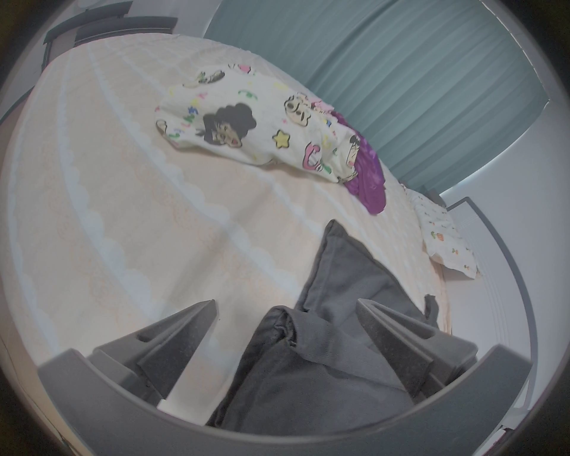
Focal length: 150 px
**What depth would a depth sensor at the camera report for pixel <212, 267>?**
10.3 centimetres

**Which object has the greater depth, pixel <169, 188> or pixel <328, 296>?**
pixel <328, 296>

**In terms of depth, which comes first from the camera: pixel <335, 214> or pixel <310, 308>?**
pixel <310, 308>

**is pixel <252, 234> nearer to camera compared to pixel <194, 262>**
nope

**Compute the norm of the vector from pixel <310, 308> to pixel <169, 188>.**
15.8 centimetres

